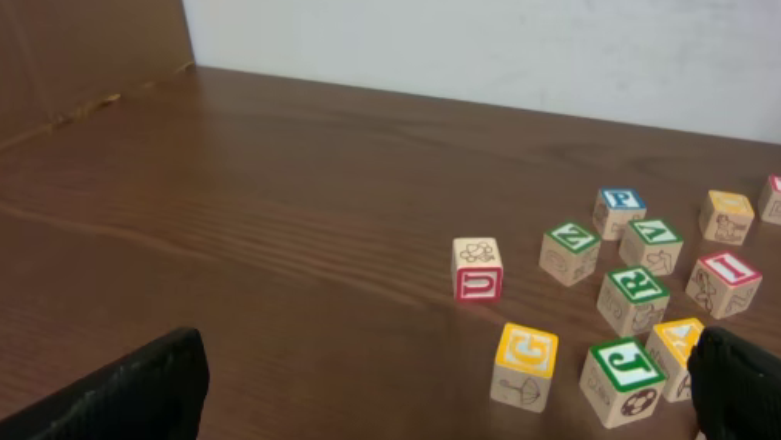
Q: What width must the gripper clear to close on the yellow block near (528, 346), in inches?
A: Just about 1.1 in.
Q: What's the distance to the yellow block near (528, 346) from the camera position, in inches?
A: Somewhere near 10.5 in.
